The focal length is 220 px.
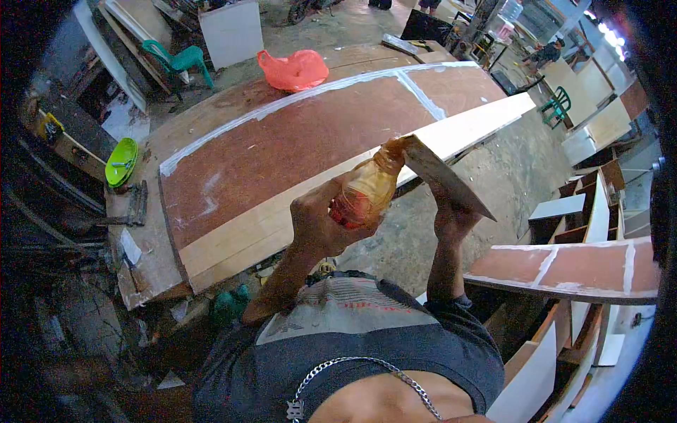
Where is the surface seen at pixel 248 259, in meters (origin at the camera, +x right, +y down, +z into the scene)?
(-0.249, 0.131, 0.571)

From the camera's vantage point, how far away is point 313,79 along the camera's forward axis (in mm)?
739

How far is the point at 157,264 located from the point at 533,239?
9.702 ft

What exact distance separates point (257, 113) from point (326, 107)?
254 mm

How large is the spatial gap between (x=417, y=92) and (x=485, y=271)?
132.2 centimetres

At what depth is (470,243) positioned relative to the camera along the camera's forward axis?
1.504 meters

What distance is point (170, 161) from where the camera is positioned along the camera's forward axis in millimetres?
613

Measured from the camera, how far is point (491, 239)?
1.604m

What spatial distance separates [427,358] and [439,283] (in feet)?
0.443

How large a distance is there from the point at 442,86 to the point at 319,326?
3.618ft

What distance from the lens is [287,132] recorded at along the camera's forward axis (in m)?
0.684

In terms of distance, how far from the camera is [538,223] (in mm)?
1640

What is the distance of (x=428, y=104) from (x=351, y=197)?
77.7 cm

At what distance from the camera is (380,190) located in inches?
9.36

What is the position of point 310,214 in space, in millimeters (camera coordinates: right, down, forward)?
(-33, 1, 280)

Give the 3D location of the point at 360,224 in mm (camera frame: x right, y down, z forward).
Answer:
(31, 15, 280)

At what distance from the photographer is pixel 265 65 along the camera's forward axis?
23.85 inches

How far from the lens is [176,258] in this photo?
55.7 cm
